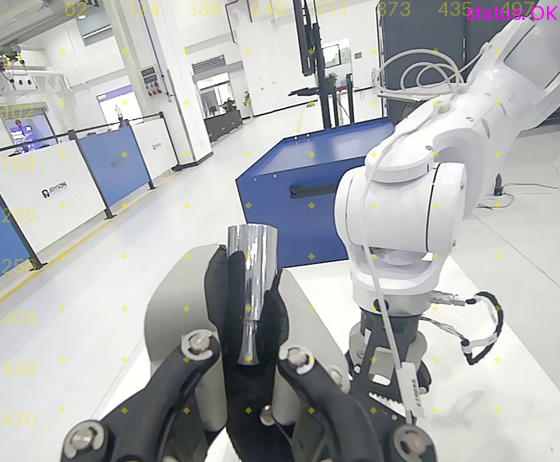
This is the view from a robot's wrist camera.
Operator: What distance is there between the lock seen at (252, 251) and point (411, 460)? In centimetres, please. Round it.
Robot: 7 cm
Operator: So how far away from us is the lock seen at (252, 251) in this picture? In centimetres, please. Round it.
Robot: 11 cm
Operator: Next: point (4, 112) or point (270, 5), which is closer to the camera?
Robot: Point (4, 112)
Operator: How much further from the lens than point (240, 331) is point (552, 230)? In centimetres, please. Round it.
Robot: 179 cm
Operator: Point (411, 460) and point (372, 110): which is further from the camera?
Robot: Point (372, 110)
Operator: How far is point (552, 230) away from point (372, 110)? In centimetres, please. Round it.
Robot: 407 cm
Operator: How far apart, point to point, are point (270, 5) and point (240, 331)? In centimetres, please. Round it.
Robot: 823 cm
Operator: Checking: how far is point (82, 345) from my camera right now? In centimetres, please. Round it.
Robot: 166 cm
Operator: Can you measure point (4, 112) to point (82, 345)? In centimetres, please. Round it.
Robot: 582 cm
